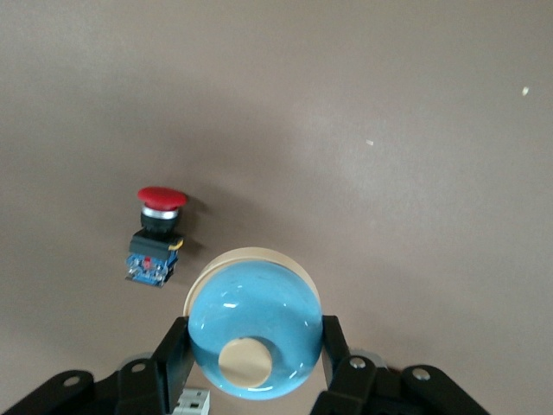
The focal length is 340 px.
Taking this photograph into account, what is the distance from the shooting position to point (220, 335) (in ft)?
0.415

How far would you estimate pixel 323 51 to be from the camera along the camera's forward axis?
26.9cm

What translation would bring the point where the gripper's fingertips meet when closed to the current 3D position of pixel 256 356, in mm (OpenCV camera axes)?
(3, -6, -43)

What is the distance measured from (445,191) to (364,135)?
3.33 inches

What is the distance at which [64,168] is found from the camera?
0.962ft

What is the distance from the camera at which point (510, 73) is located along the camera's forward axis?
265 millimetres

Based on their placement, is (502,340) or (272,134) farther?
(502,340)

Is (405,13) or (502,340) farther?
(502,340)

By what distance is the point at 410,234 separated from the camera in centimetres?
29.0

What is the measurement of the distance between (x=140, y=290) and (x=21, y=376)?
0.157 m

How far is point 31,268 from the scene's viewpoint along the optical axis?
310 mm

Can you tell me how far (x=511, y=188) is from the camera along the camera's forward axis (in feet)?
0.919

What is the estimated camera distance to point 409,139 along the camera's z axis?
27.7cm

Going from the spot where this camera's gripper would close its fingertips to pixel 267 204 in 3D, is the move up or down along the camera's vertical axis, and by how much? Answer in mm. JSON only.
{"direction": "up", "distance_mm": 63}

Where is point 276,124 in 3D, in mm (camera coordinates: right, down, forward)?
(-2, -70, 280)

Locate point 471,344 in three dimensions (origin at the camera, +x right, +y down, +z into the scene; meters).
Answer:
(0.177, 0.125, 0.304)

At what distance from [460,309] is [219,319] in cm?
25.8

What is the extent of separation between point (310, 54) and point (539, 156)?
20.7 cm

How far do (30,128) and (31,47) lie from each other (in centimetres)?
6.6

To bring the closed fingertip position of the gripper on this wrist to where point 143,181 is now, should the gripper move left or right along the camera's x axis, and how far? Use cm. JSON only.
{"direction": "left", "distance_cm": 10.7}

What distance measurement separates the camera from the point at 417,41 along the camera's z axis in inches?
10.40

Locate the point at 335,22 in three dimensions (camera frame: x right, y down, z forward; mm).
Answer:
(46, -149, 265)

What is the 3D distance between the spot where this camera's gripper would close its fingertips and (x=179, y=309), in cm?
17.2

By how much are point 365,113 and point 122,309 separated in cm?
28.2

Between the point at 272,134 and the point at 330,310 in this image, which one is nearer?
the point at 272,134
